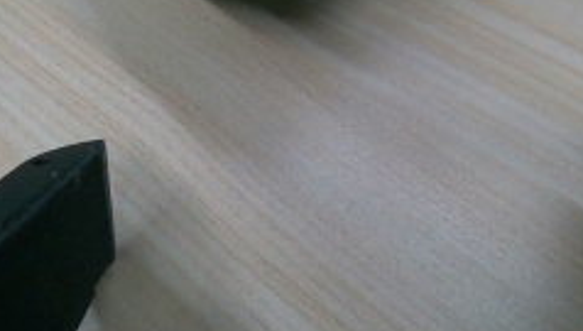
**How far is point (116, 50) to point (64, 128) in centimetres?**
2.1

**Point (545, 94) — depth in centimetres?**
11.1

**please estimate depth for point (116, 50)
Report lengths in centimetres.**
11.9

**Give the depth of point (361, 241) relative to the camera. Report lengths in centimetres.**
10.1

